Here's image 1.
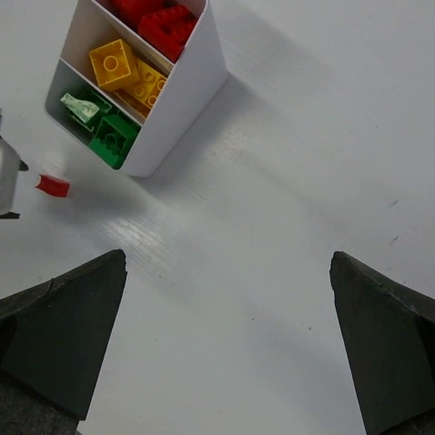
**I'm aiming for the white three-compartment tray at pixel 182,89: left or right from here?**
Left.

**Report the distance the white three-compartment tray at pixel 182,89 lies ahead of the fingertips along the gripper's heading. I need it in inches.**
About 7.2 inches.

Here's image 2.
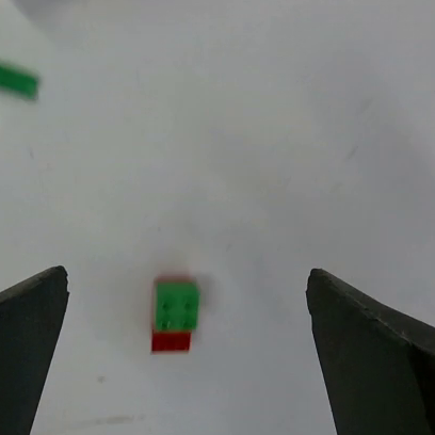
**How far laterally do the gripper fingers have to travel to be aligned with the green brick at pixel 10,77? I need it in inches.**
Left: 4.6 inches.

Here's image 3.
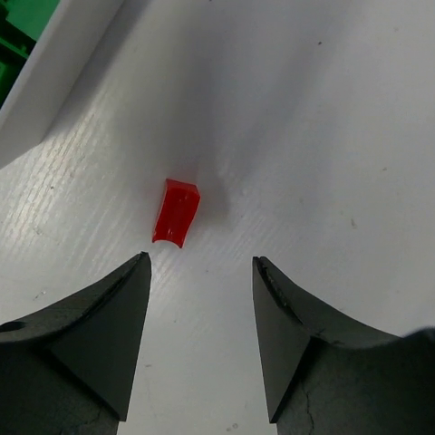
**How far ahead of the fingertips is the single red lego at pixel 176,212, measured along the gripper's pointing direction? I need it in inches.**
About 1.2 inches.

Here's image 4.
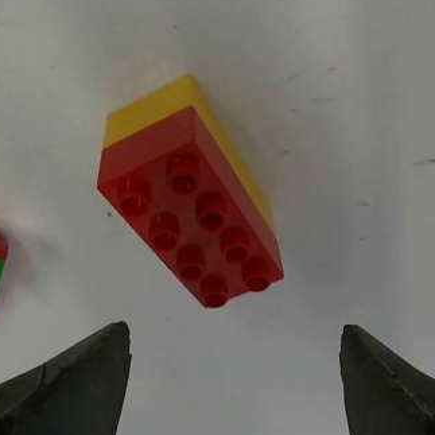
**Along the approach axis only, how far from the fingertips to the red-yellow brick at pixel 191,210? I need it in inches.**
About 1.2 inches.

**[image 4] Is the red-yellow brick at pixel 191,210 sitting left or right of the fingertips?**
Left.

